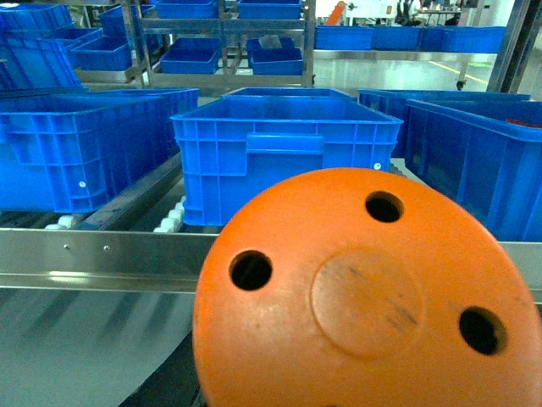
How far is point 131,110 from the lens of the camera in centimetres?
67.0

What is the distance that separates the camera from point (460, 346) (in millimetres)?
66

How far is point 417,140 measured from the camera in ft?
2.530

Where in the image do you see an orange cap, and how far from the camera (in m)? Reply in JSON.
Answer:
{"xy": [364, 297], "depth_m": 0.071}

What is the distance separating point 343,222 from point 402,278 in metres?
0.018

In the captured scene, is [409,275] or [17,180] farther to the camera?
[17,180]

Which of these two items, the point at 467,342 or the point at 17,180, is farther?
the point at 17,180

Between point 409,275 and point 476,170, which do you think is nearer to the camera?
point 409,275

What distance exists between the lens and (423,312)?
0.227ft

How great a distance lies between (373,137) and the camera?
45.5cm

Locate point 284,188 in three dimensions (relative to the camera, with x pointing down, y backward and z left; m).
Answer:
(-0.006, -0.089, -0.002)

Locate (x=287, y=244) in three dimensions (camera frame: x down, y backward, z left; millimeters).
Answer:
(8, -78, -2)

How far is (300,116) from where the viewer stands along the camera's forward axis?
85.2 centimetres

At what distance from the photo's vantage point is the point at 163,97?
844 mm

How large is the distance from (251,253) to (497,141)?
49.9cm

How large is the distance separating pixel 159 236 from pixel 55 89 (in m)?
0.868

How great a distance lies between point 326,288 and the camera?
7.2cm

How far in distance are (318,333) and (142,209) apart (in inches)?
23.24
